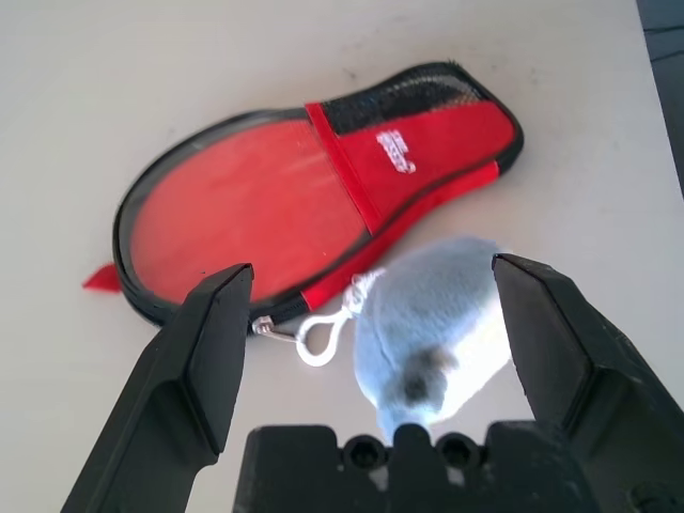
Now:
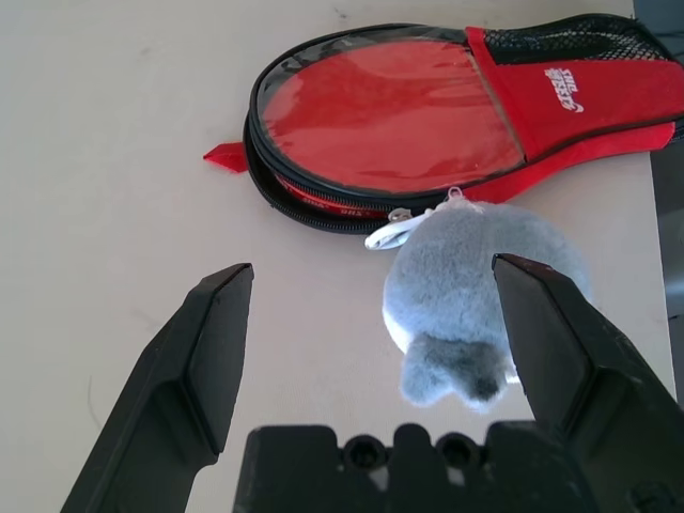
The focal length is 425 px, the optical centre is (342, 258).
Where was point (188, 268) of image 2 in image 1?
hidden
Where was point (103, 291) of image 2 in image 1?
hidden
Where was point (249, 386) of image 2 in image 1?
hidden
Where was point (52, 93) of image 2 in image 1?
[92, 184]
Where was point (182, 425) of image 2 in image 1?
on the gripper
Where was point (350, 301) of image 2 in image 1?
hidden
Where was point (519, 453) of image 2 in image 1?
on the gripper
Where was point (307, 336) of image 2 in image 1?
[331, 394]
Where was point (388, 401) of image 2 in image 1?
hidden
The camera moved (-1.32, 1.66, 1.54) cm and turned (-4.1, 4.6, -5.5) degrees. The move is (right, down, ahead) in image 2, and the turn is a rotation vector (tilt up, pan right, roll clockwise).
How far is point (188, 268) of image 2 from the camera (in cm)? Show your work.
Match in image 1: hidden, so can't triangulate
Depth ≈ 24.9 cm
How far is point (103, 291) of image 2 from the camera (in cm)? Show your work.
Match in image 1: hidden, so can't triangulate
Depth ≈ 24.3 cm
